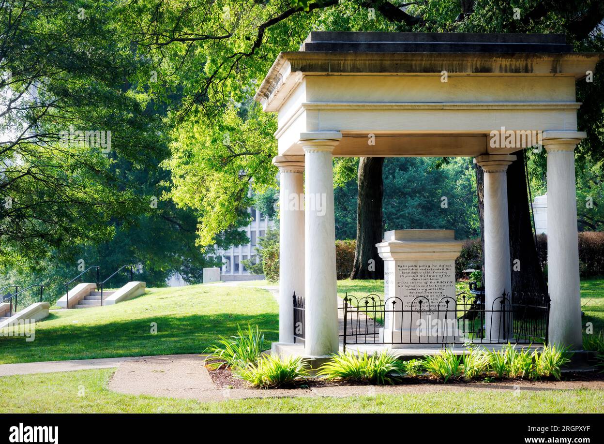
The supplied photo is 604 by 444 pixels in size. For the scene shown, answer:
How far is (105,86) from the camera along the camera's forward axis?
66.7 feet

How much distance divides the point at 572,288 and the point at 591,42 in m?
8.09

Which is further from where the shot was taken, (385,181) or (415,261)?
(385,181)

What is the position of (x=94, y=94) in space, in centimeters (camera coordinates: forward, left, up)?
(1954, 612, 375)

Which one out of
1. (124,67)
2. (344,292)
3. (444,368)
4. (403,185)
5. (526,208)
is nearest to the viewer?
(444,368)

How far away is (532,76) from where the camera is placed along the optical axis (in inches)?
435

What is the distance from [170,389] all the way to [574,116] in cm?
792

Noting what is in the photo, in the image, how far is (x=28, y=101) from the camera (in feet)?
65.4

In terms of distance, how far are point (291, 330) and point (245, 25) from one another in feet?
36.8

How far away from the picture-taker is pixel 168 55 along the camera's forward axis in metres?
23.2

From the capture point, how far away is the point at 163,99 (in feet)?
69.5

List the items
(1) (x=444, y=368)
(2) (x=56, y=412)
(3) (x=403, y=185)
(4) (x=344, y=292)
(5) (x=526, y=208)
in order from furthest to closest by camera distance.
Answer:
(3) (x=403, y=185)
(4) (x=344, y=292)
(5) (x=526, y=208)
(1) (x=444, y=368)
(2) (x=56, y=412)

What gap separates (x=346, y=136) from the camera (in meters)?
12.9

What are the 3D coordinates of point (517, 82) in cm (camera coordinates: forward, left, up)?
(1106, -358, 231)

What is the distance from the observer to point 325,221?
10478 mm

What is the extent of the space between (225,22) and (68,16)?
4705 mm

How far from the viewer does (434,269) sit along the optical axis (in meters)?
12.0

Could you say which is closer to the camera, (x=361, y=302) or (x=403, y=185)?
(x=361, y=302)

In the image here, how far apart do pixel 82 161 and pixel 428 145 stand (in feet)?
37.6

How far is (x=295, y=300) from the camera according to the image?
12.5 meters

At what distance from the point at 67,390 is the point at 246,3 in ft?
46.1

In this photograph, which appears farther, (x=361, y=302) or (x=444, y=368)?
(x=361, y=302)

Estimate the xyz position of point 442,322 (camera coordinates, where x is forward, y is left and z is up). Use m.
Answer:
(11.84, -2.51, -1.79)
